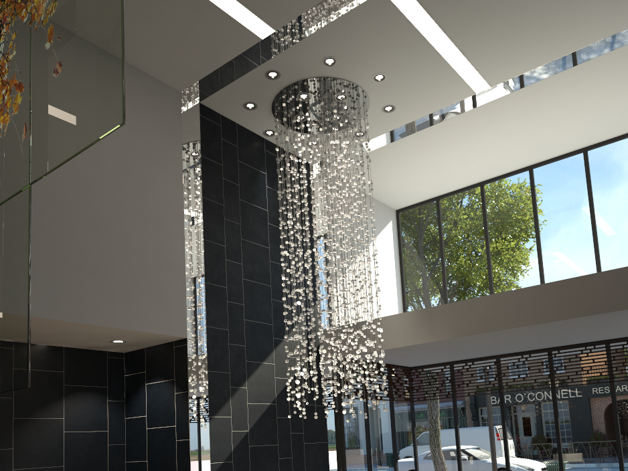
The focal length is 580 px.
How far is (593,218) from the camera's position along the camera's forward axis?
30.6 ft

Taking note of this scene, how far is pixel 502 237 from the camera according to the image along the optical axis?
10232 millimetres

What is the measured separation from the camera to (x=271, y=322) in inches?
316

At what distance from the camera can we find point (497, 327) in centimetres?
746

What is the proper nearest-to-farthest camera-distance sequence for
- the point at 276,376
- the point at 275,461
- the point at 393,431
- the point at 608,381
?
the point at 275,461, the point at 276,376, the point at 608,381, the point at 393,431

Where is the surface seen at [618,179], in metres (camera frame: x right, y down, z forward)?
(4.72, -0.84, 9.30)

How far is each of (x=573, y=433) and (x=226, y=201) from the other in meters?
6.32

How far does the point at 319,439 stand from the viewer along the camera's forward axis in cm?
814

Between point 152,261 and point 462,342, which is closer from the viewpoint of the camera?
point 152,261

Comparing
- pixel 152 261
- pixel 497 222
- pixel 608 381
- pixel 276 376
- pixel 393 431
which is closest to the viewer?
pixel 152 261

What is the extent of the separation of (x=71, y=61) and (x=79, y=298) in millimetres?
4705

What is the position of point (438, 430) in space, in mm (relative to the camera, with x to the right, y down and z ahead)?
(2271, 3474, 9959)

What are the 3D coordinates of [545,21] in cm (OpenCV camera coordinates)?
(255, -229, 703)

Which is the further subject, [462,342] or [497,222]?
[497,222]

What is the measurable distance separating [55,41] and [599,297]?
21.7 ft

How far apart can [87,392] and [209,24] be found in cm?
443

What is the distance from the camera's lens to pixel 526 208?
398 inches

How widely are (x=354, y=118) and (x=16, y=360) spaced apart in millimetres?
6810

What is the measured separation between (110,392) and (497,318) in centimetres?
512

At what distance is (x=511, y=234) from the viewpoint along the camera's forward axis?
10141 millimetres

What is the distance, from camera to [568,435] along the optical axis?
8.60 meters

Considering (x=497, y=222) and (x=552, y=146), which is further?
(x=497, y=222)

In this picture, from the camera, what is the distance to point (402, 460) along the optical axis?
9.76 meters
